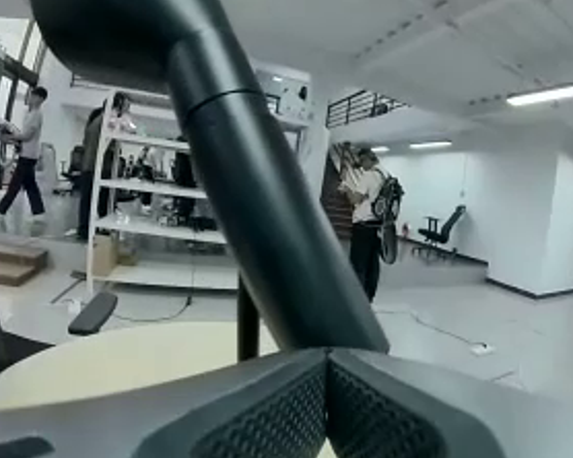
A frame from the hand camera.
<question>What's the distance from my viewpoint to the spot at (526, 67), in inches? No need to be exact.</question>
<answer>101 in.</answer>
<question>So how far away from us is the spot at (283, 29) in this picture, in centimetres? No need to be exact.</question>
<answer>308 cm.</answer>
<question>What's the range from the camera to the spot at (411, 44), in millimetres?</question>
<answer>2484 mm.</answer>
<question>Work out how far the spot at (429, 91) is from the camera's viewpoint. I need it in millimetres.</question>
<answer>3912 mm.</answer>
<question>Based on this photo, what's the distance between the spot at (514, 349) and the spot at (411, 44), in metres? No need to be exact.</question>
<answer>3.11 m.</answer>
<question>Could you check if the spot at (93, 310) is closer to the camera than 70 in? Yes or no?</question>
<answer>Yes.</answer>
